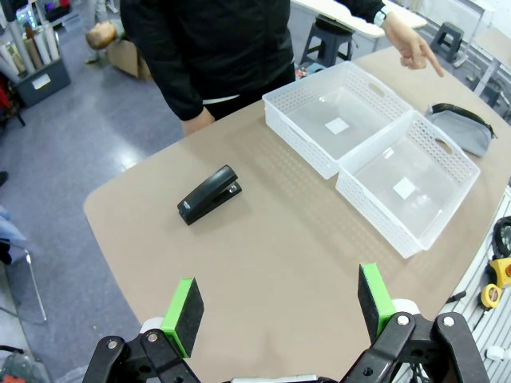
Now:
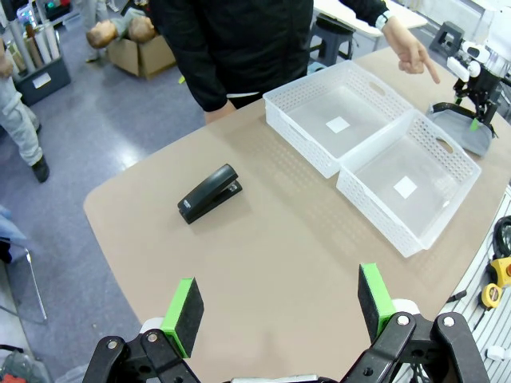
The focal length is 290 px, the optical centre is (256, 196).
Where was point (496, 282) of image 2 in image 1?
[495, 282]
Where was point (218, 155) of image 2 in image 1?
[218, 157]
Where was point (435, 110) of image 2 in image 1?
[434, 111]
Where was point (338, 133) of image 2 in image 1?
[337, 134]
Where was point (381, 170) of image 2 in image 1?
[380, 171]
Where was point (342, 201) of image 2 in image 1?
[342, 202]
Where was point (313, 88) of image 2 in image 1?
[312, 89]
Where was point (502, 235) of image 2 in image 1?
[501, 236]
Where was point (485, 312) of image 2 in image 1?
[485, 312]
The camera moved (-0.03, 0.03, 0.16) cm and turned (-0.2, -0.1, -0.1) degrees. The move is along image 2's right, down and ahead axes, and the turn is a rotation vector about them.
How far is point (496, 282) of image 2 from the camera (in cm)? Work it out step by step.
Same point in image 1: (495, 282)
Lens distortion: too large to triangulate
Estimated depth ≈ 55.5 cm
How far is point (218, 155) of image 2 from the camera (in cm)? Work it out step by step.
Same point in image 1: (218, 157)
Lens distortion: small
With the camera's turn undone = (218, 157) rotated by (0.2, 0.1, 0.1) degrees = (219, 156)
Parallax in x = 219 − 218 = 1 px, too small to triangulate
Estimated depth ≈ 57.4 cm
